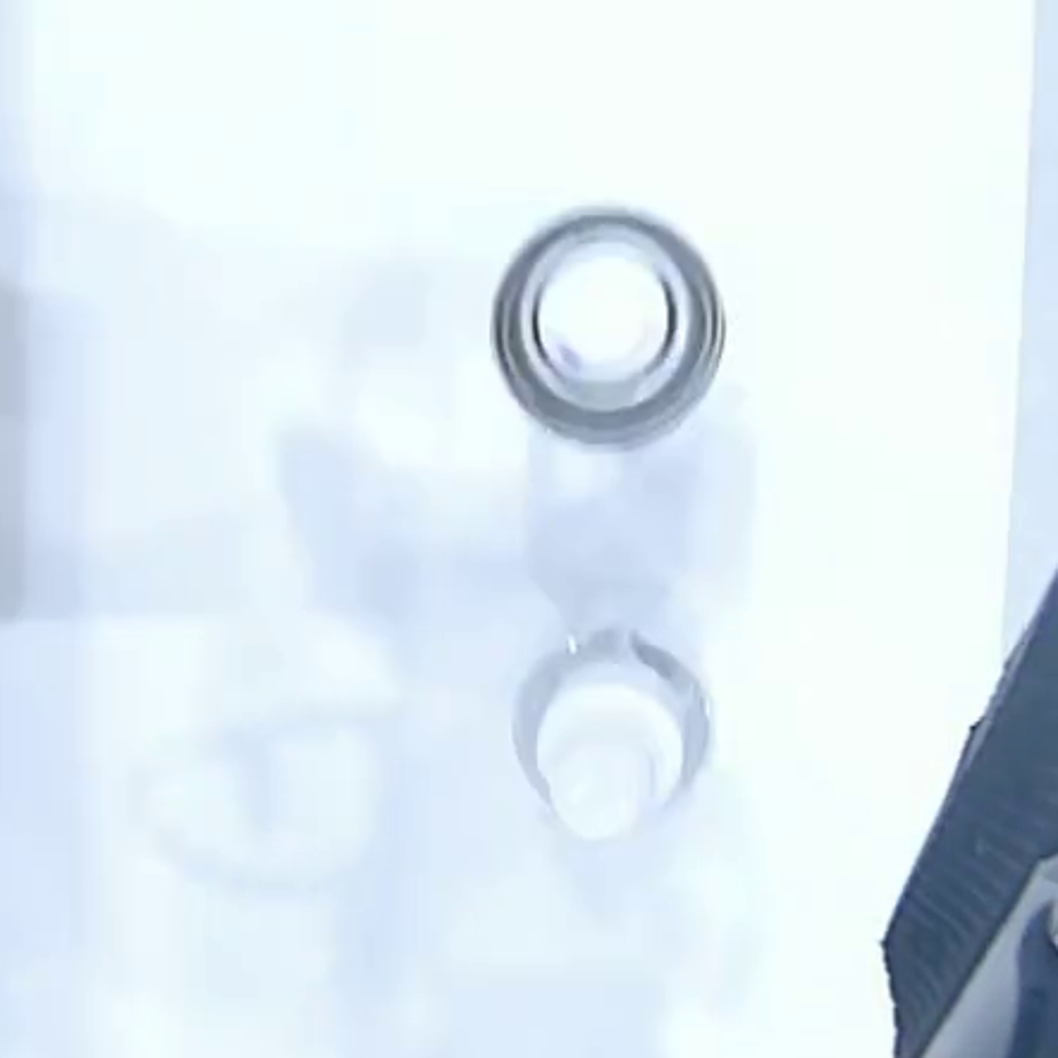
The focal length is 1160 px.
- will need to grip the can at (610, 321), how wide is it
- about 44 millimetres
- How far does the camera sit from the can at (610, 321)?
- about 206 millimetres
